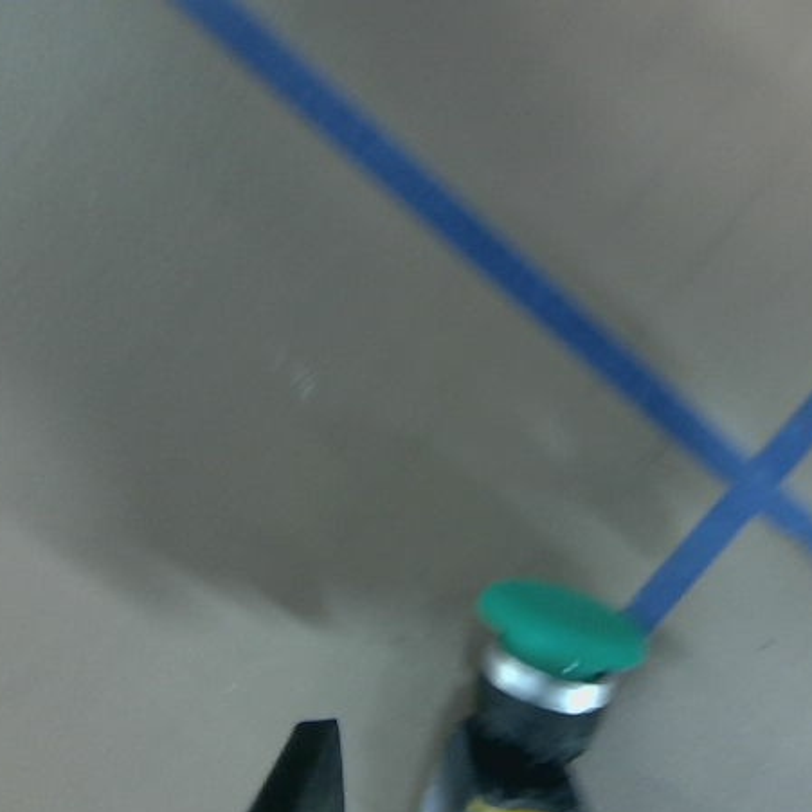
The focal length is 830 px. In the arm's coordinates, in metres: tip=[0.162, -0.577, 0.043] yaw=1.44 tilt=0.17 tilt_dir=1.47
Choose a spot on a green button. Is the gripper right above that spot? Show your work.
Green button: pixel (553, 629)
Going straight down, the gripper lands at: (568, 692)
Error right in the picture ≈ -0.003 m
Error up in the picture ≈ 0.015 m
Picture right, in the arm's axes = (cos(yaw), sin(yaw)) = (cos(1.44), sin(1.44)) = (0.130, 0.991)
Picture up, in the arm's axes = (-sin(yaw), cos(yaw)) = (-0.991, 0.130)
Move = error right × picture right + error up × picture up = -0.003 × (0.130, 0.991) + 0.015 × (-0.991, 0.130) = (-0.015, -0.001) m
New position = tip + move = (0.162, -0.577) + (-0.015, -0.001) = (0.147, -0.578) m
Length of the move = √((-0.015)² + (-0.001)²) = 0.015 m
Lined up (within 0.02 m)? 0.015 < 0.02, so yes
